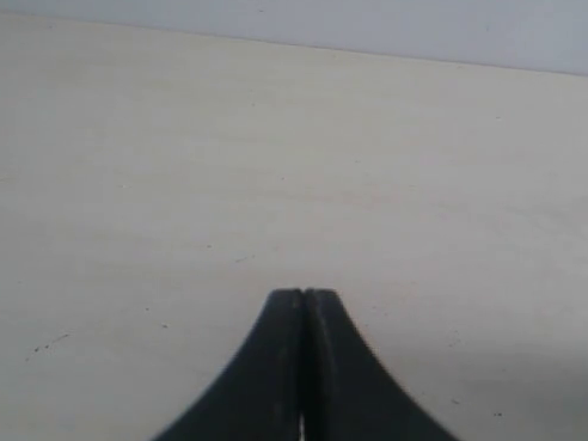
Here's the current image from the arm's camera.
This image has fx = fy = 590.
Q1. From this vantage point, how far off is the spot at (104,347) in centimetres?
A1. 32.2

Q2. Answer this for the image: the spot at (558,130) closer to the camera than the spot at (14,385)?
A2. no

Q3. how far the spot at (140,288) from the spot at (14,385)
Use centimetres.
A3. 8.2

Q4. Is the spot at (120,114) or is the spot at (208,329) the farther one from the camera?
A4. spot at (120,114)

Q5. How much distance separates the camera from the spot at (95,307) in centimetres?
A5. 34.1

